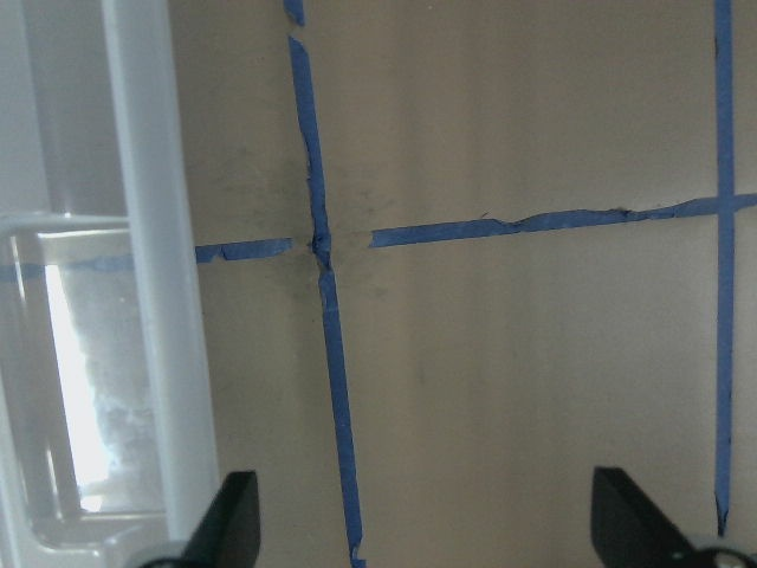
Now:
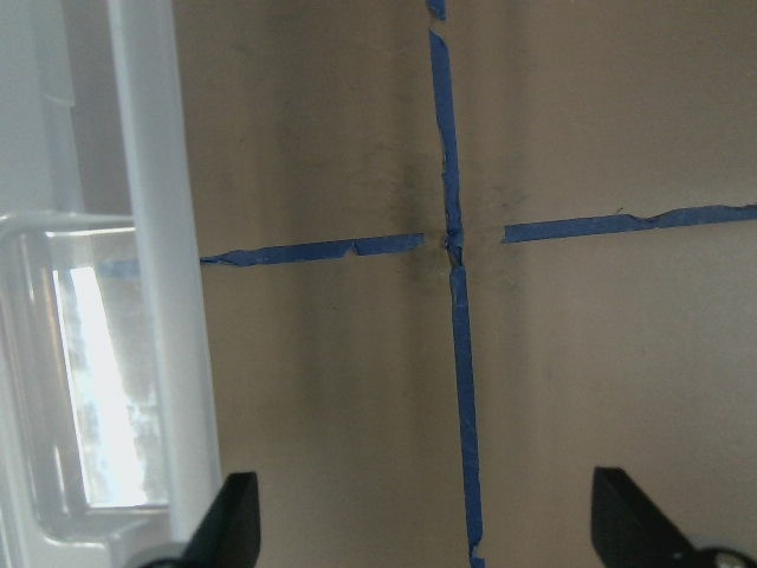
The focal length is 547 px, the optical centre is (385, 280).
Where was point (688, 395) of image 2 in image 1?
[560, 396]
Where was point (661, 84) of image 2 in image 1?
[522, 90]
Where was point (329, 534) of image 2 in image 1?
hidden
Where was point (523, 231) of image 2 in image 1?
[390, 236]
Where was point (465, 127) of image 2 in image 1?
[328, 132]
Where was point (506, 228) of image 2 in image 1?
[374, 233]
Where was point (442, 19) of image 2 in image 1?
[301, 25]
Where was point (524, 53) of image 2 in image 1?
[384, 59]
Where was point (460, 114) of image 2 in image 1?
[323, 119]
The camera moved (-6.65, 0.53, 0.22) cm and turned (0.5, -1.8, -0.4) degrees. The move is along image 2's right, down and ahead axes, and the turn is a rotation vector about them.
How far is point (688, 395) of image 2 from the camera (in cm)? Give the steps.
In image 1: (560, 396)
Lens distortion: small
With the camera's turn undone = (560, 396) rotated by (-0.5, 1.8, 0.4) degrees = (579, 404)
Disparity in x = 579 - 688 = -109 px
Pixels from centre = 579 - 385 = 194 px
Depth = (focal length · move right - pixels from centre · move ahead) / disparity = (547 · (-6.65) - 194 · 0.22) / (-109) = (-3637.55 - 42.68) / (-109) = -3680.23 / (-109) = 33.8 cm
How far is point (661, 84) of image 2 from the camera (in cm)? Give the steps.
In image 1: (522, 90)
Lens distortion: small
With the camera's turn undone = (522, 90) rotated by (-0.5, 1.8, 0.4) degrees = (541, 95)
Disparity in x = 541 - 661 = -120 px
Pixels from centre = 541 - 385 = 156 px
Depth = (focal length · move right - pixels from centre · move ahead) / disparity = (547 · (-6.65) - 156 · 0.22) / (-120) = (-3637.55 - 34.32) / (-120) = -3671.87 / (-120) = 30.6 cm
